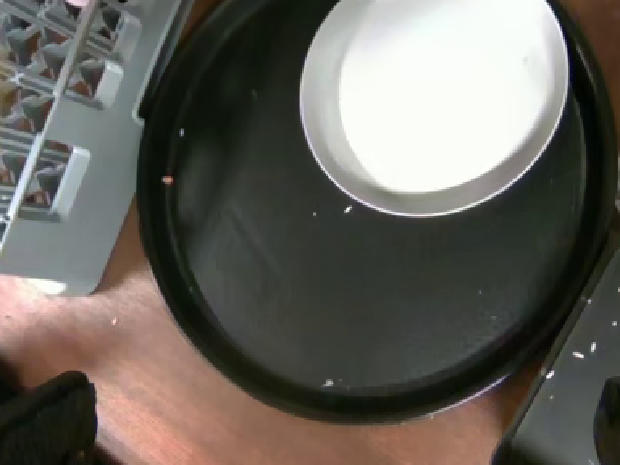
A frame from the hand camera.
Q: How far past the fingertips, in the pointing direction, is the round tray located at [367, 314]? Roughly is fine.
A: 10 in
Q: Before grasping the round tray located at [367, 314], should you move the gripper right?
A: Yes
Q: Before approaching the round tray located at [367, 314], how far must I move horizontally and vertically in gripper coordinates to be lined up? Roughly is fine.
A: Right 1 in and down 6 in
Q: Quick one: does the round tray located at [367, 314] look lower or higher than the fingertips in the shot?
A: Higher
